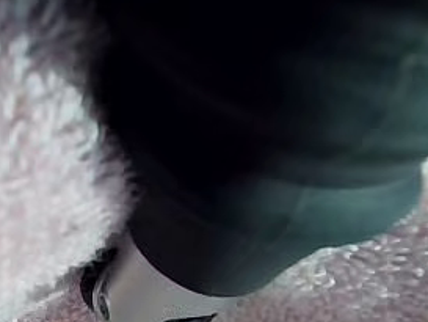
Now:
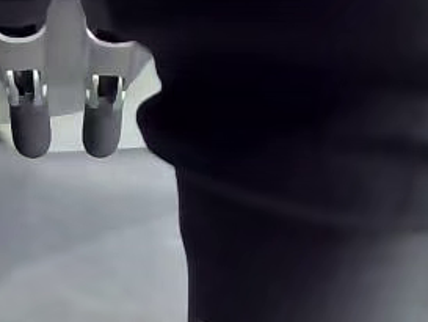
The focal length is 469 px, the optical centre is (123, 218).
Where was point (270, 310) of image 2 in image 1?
on the gripper
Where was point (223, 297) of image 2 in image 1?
on the gripper
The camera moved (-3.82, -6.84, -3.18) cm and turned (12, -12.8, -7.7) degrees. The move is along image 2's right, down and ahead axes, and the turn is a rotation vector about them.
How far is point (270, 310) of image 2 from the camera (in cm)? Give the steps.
In image 1: it moves with the camera, so can't triangulate
Depth by eye ≈ 6.2 cm
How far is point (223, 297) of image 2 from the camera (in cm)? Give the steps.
In image 1: it moves with the camera, so can't triangulate
Depth by eye ≈ 6.7 cm
